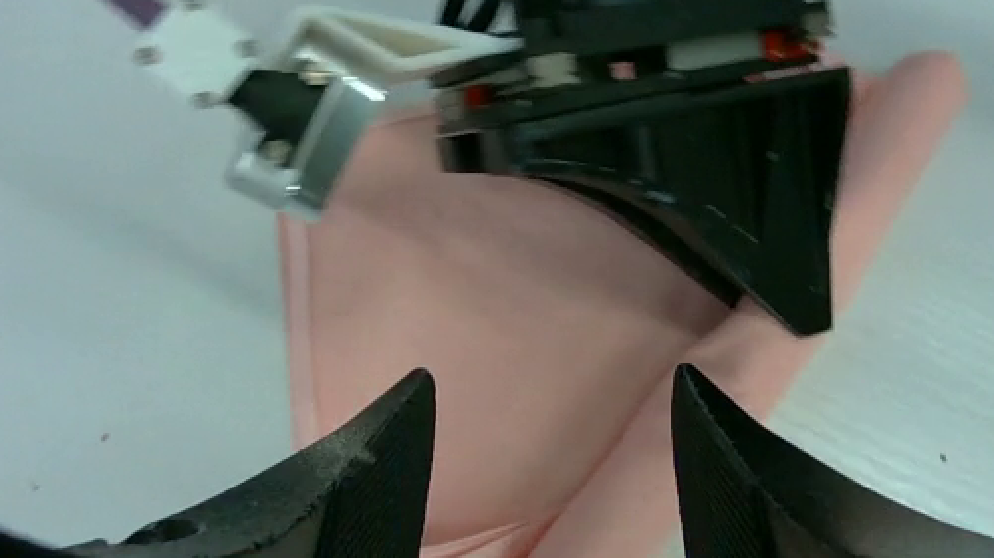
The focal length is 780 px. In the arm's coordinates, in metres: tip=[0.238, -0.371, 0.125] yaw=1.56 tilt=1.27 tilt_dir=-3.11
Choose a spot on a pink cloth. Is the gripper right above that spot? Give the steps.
Pink cloth: pixel (550, 324)
Going straight down, the gripper lands at: (599, 471)
Gap right in the picture ≈ -0.017 m
Gap up in the picture ≈ 0.053 m
Picture right, in the arm's axes = (cos(yaw), sin(yaw)) = (cos(1.56), sin(1.56)) = (0.011, 1.000)
Picture up, in the arm's axes = (-sin(yaw), cos(yaw)) = (-1.000, 0.011)
Move = gap right · picture right + gap up · picture up = -0.017 · (0.011, 1.000) + 0.053 · (-1.000, 0.011) = (-0.053, -0.016) m
New position = tip + move = (0.238, -0.371) + (-0.053, -0.016) = (0.185, -0.387) m
Distance to move = √((-0.053)² + (-0.016)²) = 0.055 m
Lined up (within 0.02 m)? 0.055 ≥ 0.02, so no
